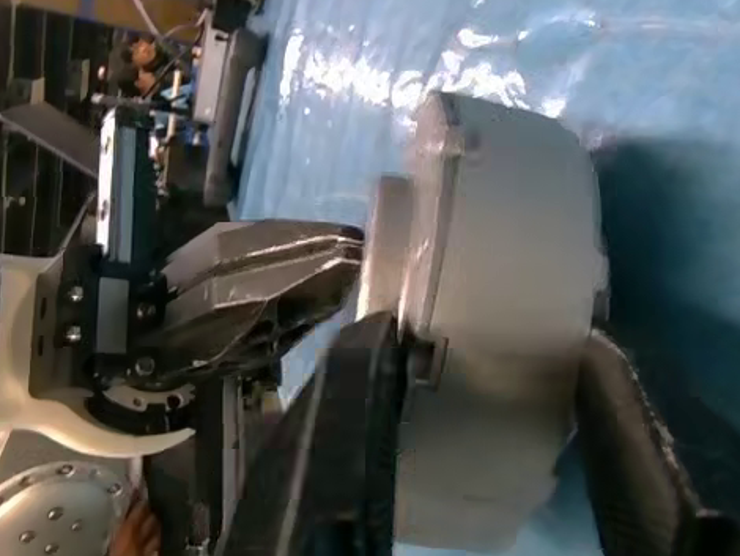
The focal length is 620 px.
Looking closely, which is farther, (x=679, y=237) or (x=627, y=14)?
(x=627, y=14)

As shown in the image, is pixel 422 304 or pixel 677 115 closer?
pixel 422 304

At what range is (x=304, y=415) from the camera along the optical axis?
0.071m

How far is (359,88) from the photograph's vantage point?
30.2cm

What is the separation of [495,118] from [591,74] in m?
0.052

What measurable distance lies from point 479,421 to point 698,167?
0.193 ft

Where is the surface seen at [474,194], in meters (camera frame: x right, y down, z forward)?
(0.015, -0.012, 0.088)

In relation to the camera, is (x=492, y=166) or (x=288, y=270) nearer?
(x=492, y=166)

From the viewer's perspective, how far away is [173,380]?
166mm

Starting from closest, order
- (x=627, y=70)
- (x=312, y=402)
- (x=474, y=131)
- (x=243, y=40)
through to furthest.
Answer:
(x=312, y=402), (x=474, y=131), (x=627, y=70), (x=243, y=40)

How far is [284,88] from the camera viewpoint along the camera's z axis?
0.540m

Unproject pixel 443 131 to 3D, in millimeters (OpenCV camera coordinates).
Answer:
(11, -22, 94)

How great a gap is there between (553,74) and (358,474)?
12.0 centimetres

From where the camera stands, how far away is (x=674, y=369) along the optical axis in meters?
0.072

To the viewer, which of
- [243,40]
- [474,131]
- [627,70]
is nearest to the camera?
[474,131]

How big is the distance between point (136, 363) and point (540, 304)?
4.46 inches

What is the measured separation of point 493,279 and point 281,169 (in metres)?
0.438

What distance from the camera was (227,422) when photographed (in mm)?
172

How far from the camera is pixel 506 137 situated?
0.308ft

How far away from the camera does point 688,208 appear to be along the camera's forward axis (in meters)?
0.104

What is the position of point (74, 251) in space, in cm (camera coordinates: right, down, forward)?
(-7.4, -0.7, 16.0)

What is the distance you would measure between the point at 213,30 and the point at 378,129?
54.9 centimetres

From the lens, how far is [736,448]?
2.45 inches
